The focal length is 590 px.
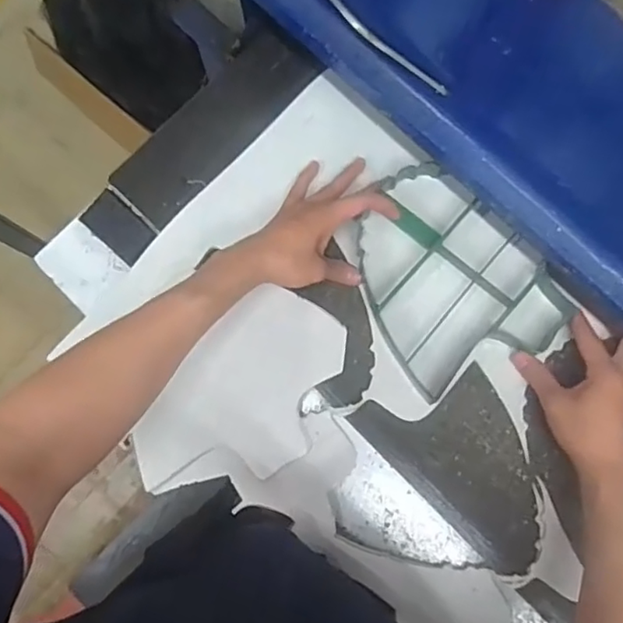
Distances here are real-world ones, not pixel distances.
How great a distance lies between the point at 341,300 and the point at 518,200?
199 mm

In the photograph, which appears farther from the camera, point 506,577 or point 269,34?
point 269,34

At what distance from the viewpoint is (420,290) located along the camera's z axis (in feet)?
1.953

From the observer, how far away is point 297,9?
504 mm

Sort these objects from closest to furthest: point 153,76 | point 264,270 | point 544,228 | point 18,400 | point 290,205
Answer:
point 18,400
point 544,228
point 264,270
point 290,205
point 153,76

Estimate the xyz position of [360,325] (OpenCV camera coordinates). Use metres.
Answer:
(0.049, 0.014, 0.592)

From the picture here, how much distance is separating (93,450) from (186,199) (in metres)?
0.302

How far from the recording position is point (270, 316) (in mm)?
589

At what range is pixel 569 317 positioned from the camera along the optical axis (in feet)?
1.848

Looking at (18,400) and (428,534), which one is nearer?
(18,400)

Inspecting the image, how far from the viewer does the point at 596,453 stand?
0.496 meters

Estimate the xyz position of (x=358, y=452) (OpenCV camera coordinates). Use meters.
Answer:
(0.048, 0.143, 0.601)

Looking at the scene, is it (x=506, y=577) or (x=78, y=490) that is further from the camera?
(x=78, y=490)

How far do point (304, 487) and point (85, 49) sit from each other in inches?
49.73

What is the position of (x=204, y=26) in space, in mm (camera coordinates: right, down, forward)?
(-126, -336, 699)

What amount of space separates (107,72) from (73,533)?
3.815 ft

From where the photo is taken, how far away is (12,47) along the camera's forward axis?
173.3 centimetres

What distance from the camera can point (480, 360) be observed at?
57.6 cm

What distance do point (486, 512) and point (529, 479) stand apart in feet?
0.171

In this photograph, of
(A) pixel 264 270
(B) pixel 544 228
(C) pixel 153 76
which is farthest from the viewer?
(C) pixel 153 76

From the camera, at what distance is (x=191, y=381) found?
587 millimetres

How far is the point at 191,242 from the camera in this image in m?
0.626

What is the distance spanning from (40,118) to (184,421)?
1.527 metres
